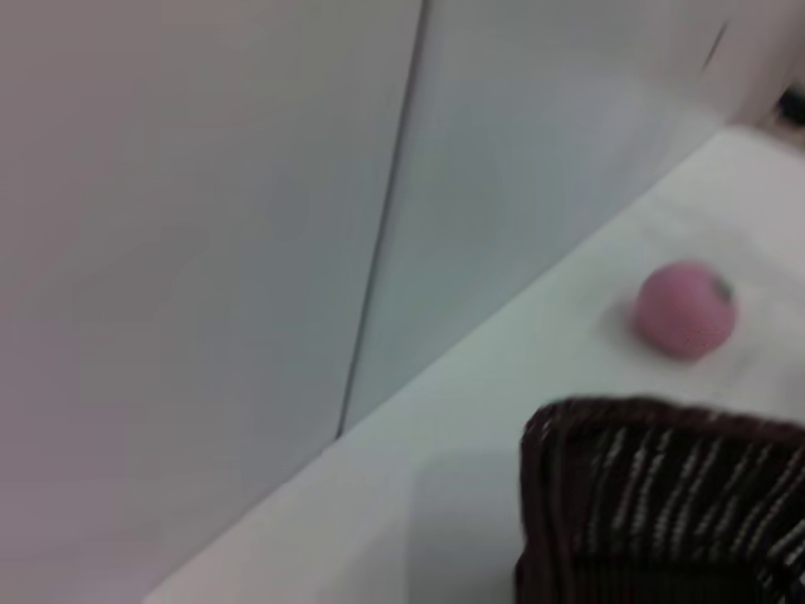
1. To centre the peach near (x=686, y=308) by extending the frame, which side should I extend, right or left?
Right.
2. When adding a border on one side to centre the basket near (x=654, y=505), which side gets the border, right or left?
Right.
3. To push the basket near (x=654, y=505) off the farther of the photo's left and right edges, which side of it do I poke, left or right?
Right.
